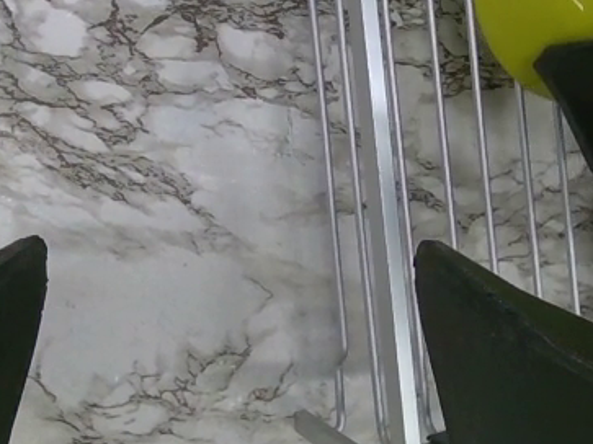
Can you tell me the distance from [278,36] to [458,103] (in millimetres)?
110

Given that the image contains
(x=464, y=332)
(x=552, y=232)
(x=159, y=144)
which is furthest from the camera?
(x=552, y=232)

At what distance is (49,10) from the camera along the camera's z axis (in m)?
0.267

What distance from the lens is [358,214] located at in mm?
297

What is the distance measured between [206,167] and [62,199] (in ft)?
0.218

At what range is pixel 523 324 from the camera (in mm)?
97

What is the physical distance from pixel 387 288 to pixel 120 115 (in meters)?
0.142

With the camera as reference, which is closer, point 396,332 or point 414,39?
point 396,332

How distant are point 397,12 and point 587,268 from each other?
0.192 m

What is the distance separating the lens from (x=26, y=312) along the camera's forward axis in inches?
5.34

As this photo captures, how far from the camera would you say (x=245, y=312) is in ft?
1.010

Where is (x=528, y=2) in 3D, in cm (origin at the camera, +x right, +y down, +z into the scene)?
(10.2, -9.7, 28.1)

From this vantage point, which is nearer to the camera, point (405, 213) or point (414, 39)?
point (405, 213)

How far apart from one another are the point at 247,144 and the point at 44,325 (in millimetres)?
122

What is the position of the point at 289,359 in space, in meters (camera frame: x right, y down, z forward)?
(-0.004, 0.067, 0.318)

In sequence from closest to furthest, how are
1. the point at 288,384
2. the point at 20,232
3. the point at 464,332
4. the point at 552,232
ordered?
the point at 464,332 → the point at 20,232 → the point at 288,384 → the point at 552,232

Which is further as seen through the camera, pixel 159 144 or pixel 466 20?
pixel 466 20

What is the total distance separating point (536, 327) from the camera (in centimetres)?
9.6

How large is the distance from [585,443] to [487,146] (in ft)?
0.992

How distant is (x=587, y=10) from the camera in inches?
10.71

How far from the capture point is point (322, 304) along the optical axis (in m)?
0.324

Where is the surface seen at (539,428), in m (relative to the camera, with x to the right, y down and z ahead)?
(0.032, 0.027, 0.089)

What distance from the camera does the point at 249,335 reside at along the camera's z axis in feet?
1.013
